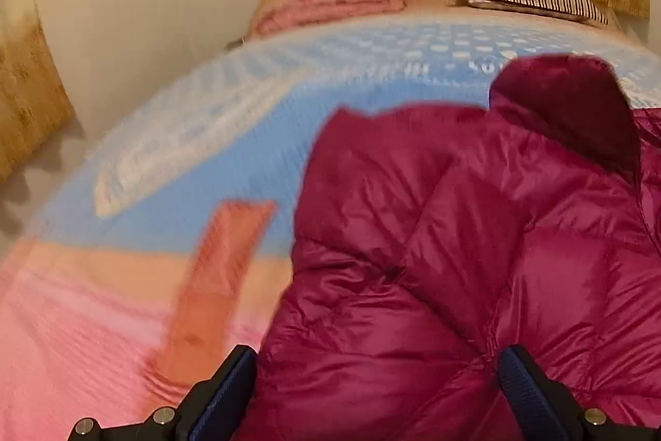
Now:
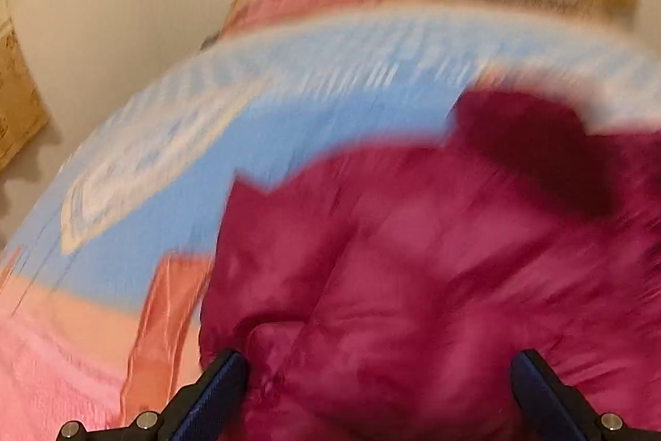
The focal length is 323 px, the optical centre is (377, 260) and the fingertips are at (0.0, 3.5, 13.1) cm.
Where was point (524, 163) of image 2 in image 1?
[559, 119]
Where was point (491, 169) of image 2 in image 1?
[527, 130]
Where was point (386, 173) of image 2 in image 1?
[449, 125]
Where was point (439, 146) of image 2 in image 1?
[486, 109]
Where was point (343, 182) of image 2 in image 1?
[421, 125]
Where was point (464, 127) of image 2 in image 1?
[508, 91]
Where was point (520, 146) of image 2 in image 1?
[555, 106]
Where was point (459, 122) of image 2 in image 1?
[502, 90]
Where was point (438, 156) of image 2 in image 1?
[484, 118]
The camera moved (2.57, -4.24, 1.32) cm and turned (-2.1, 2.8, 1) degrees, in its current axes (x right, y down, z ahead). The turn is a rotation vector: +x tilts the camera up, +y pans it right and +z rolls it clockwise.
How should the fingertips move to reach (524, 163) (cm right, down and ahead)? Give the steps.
Match in image 1: (559, 119)
Lens distortion: too large to triangulate
Depth ≈ 13.6 cm
Right of the camera ≈ 6.9 cm
Down from the camera ≈ -4.6 cm
From the fingertips = (right, down, depth) - fingertips = (6.9, -4.6, 13.6) - (0.0, 3.5, 13.1) = (6.9, -8.1, 0.5) cm
Between the fingers? no
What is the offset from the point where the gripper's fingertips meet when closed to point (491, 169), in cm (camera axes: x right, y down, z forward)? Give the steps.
Match in image 1: (527, 130)
Lens distortion: too large to triangulate
Depth ≈ 14.0 cm
Right of the camera ≈ 5.3 cm
Down from the camera ≈ -4.2 cm
From the fingertips = (right, down, depth) - fingertips = (5.3, -4.2, 14.0) - (0.0, 3.5, 13.1) = (5.3, -7.7, 0.9) cm
Between the fingers? no
